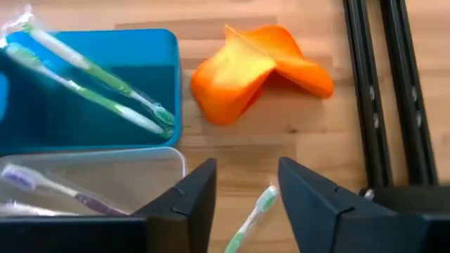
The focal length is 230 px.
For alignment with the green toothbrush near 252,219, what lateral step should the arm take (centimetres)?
1.7 centimetres right
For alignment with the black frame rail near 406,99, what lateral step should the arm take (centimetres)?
21.0 centimetres right
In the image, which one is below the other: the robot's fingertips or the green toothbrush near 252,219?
The green toothbrush near 252,219
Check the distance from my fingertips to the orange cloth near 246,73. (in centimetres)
Around 14.2 centimetres
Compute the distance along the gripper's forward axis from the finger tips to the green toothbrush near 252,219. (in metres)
Around 0.119 metres
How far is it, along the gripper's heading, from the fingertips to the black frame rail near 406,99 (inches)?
Around 7.0 inches
